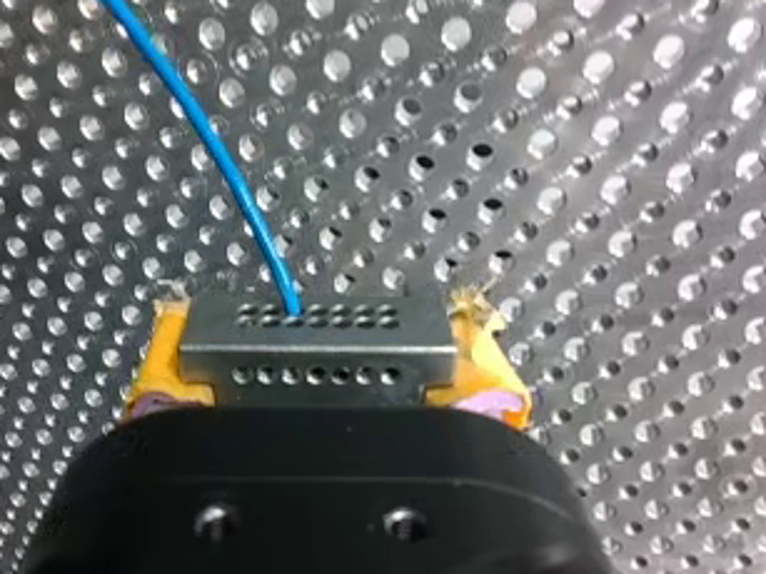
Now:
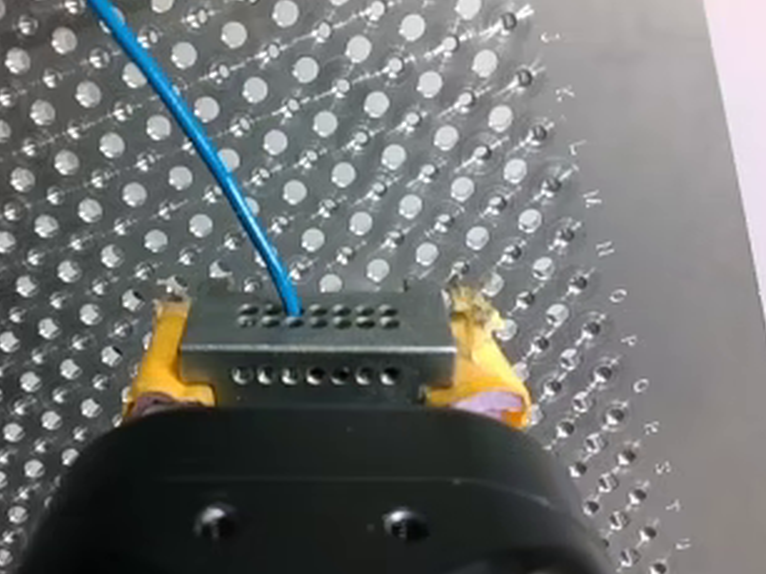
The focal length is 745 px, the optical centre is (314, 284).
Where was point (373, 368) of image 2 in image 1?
moved
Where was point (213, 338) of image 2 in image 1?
moved
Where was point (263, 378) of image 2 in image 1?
moved
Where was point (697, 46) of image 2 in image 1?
out of view
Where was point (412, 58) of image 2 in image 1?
out of view
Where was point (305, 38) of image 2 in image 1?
out of view
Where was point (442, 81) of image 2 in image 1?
out of view
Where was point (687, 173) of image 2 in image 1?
out of view
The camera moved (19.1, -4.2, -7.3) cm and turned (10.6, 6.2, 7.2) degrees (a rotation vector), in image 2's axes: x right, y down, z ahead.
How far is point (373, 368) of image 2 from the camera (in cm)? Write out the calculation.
Same point in image 1: it moved, so can't triangulate
Estimated depth ≈ 12.0 cm
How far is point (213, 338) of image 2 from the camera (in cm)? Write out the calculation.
Same point in image 1: it moved, so can't triangulate
Estimated depth ≈ 12.3 cm
